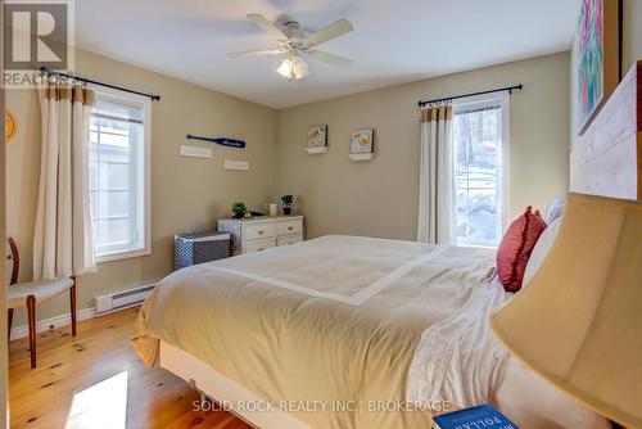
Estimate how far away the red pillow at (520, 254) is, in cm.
144.3
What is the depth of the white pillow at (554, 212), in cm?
156.4
